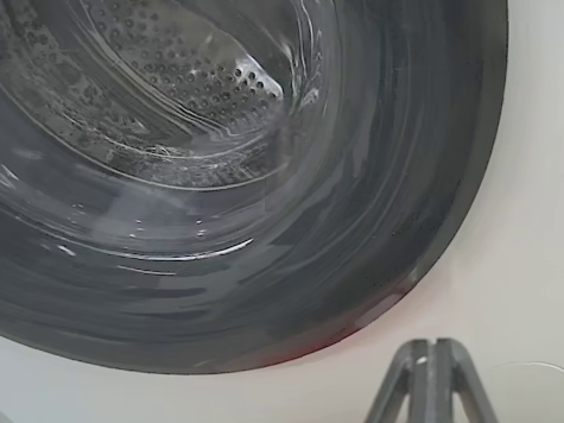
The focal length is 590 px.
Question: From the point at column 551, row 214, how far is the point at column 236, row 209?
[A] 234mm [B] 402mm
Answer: [A]

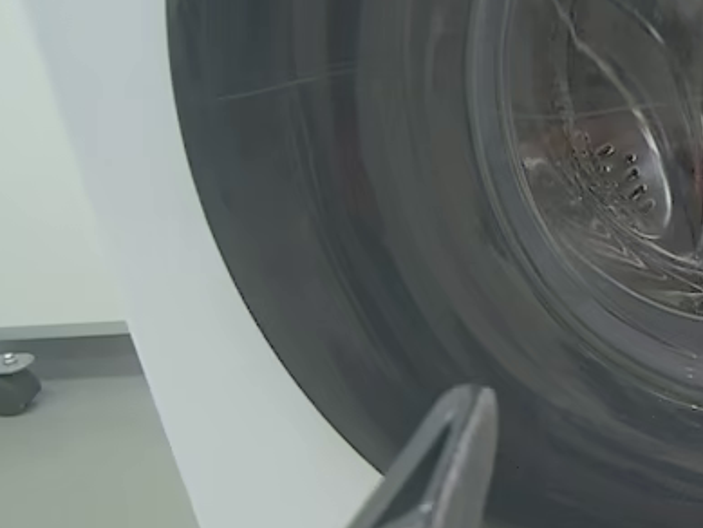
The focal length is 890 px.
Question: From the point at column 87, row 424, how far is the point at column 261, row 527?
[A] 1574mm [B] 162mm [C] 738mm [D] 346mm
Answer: [C]

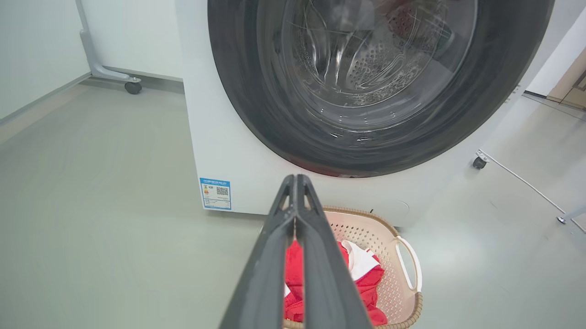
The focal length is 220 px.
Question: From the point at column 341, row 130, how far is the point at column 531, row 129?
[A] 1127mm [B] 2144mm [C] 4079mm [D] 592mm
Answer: [B]

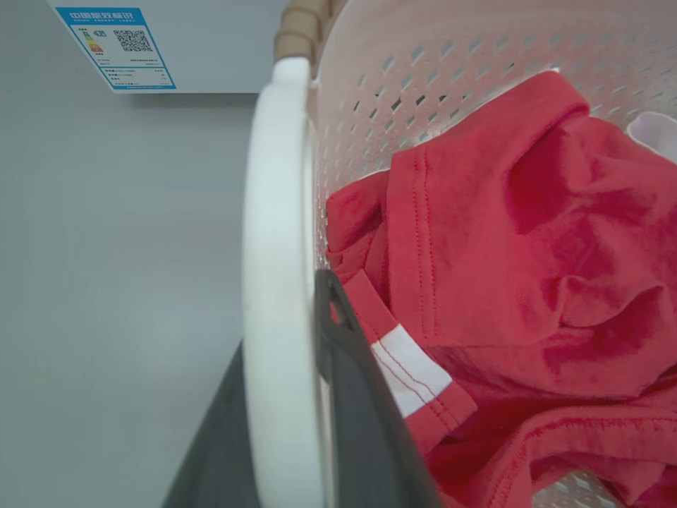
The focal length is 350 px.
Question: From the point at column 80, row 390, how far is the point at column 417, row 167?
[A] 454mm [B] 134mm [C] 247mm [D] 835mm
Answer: [C]

